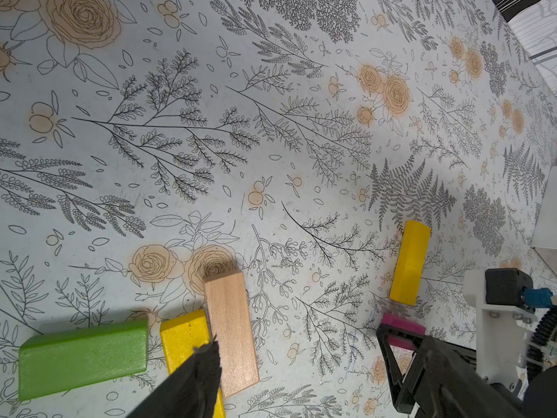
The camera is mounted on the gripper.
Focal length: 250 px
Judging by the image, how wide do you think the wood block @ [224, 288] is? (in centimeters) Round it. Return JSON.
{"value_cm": 3}
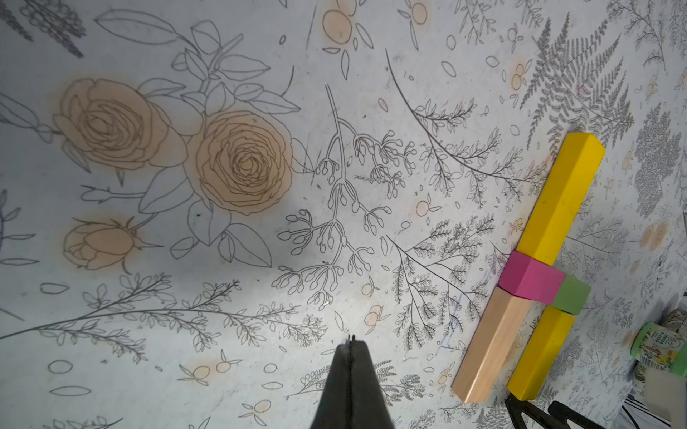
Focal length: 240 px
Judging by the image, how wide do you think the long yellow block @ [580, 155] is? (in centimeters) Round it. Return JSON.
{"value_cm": 3}
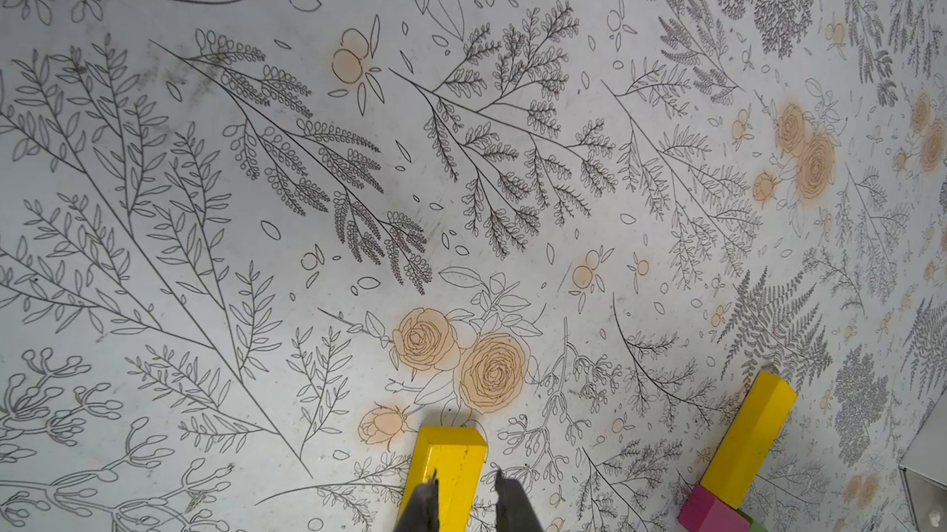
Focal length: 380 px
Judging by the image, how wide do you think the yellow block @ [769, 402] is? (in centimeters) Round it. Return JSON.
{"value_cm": 3}
